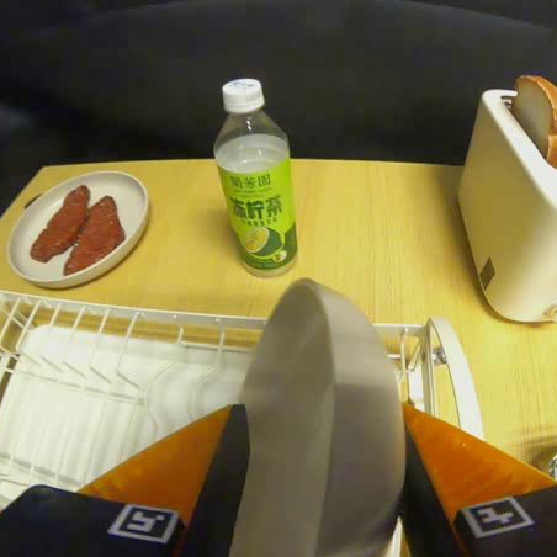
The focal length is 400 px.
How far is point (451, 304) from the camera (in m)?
0.35
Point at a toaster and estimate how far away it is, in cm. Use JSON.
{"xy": [546, 217], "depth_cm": 25.3}
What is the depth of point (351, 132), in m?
0.56
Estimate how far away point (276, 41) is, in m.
0.45
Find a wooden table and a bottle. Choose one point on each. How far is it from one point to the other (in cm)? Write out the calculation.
Wooden table: at (404, 235), depth: about 42.1 cm
Bottle: at (254, 180), depth: about 30.1 cm
Offset across the image: about 14.7 cm
Depth offset = 42.1 - 30.1 = 12.0 cm
Straight-line distance = sqrt(offset across the image^2 + depth offset^2) = sqrt(14.7^2 + 12.0^2) = 19.0 cm
